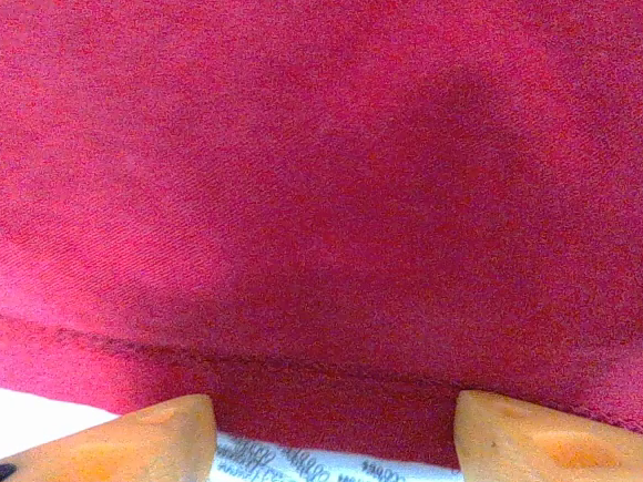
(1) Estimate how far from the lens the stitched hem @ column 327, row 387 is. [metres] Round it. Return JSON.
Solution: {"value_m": 0.10}
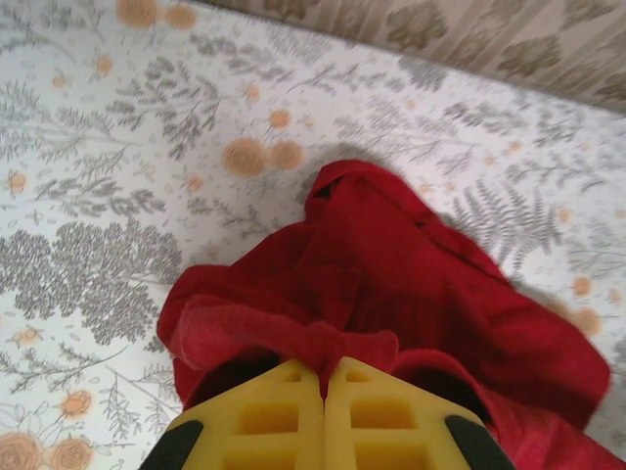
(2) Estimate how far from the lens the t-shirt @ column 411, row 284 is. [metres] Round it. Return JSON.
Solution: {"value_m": 0.35}
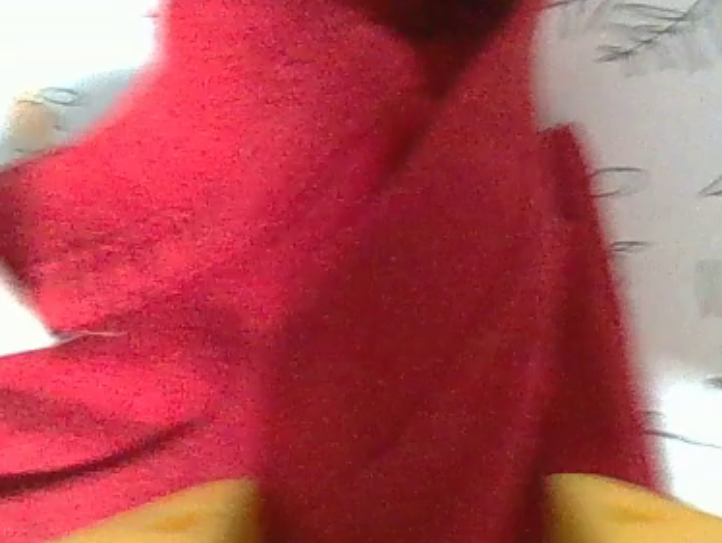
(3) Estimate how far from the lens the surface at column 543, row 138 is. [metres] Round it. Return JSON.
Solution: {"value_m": 0.12}
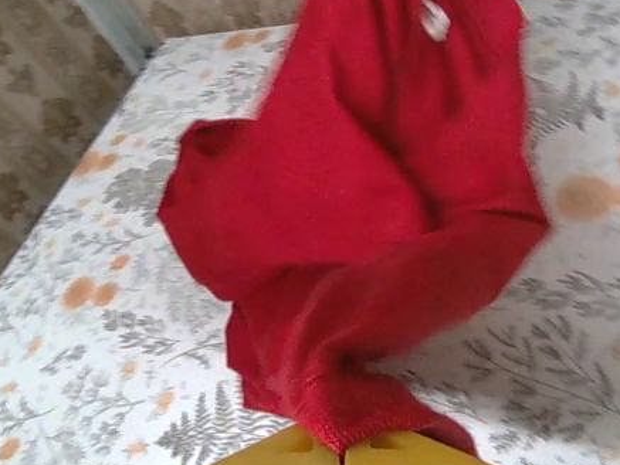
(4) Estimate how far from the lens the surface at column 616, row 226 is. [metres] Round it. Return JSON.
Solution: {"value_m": 0.40}
